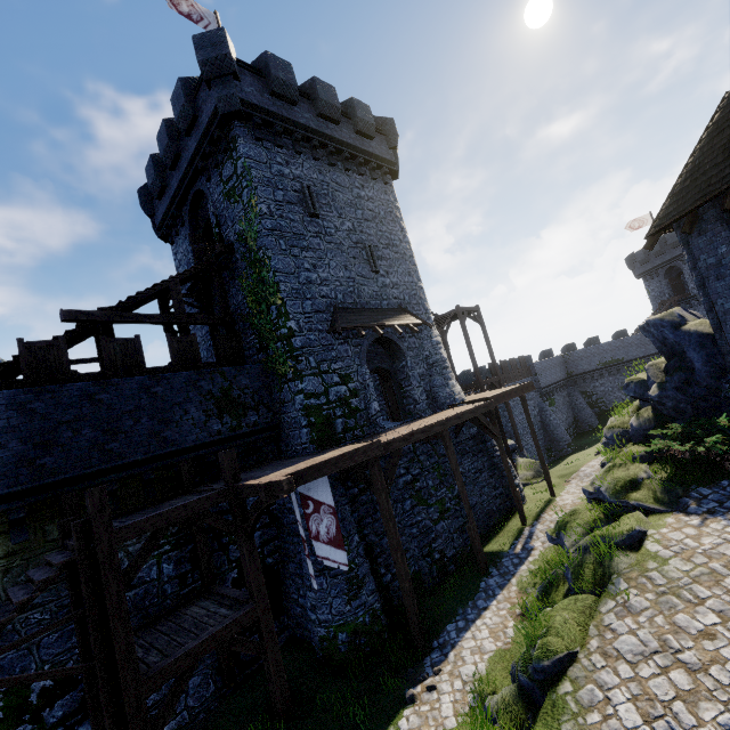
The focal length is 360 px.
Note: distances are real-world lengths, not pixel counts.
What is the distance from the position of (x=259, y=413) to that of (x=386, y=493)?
616cm

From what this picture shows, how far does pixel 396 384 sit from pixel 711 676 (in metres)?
13.8

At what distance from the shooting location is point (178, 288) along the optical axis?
1506 centimetres

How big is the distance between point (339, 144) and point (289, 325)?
35.0 ft

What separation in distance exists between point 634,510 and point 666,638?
491 cm

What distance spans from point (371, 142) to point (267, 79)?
20.9 ft

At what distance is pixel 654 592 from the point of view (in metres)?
7.29

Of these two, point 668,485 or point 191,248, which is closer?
point 668,485

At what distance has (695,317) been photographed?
47.1 feet

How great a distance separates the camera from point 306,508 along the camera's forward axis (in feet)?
31.6

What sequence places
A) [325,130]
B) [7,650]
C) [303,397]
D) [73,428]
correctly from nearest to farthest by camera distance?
[7,650]
[73,428]
[303,397]
[325,130]

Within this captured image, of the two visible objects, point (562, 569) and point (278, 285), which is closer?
point (562, 569)

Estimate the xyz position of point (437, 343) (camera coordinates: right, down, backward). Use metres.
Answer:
(3.96, -1.15, -19.95)

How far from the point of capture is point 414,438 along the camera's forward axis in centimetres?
1277

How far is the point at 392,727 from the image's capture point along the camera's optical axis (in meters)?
8.16

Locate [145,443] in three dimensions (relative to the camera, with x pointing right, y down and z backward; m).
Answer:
(-6.84, 2.43, -11.37)

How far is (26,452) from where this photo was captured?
30.8ft

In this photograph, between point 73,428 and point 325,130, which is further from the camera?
point 325,130

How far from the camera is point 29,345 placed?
10.7 meters

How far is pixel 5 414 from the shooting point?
30.5ft

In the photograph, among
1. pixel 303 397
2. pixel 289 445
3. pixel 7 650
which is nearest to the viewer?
pixel 7 650

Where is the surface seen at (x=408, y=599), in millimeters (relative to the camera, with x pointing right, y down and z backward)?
(1299, 6934, -10797)

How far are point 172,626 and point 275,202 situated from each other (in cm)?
1482
